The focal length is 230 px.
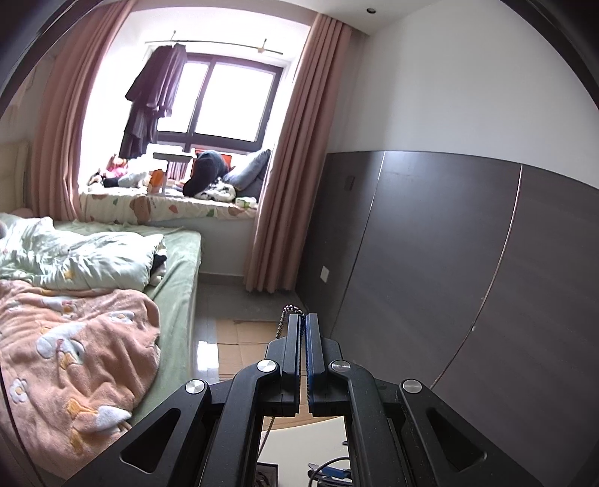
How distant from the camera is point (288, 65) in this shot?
6.322 feet

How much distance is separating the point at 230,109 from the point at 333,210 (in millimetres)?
1774

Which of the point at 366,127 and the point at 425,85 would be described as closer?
the point at 425,85

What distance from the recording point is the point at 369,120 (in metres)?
1.18

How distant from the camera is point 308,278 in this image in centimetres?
177.5

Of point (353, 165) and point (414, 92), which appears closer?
point (414, 92)

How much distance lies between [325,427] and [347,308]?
34.25 inches

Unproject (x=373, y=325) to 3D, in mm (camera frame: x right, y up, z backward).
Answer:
(344, -313, -1045)

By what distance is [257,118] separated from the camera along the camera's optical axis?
2.23m

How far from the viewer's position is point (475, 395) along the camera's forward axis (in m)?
0.49

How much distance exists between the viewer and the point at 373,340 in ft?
3.36

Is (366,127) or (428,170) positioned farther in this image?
(366,127)

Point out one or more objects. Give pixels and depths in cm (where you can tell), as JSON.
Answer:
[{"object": "dark panelled wall", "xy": [468, 262], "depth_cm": 62.3}, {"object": "silver chain necklace", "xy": [286, 310]}]

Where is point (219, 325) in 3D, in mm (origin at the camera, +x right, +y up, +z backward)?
(-512, -403, -1338)

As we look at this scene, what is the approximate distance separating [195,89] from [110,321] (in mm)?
2599

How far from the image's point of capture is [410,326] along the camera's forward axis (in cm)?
83.5

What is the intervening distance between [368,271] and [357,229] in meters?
0.26

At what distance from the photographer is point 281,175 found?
1485mm
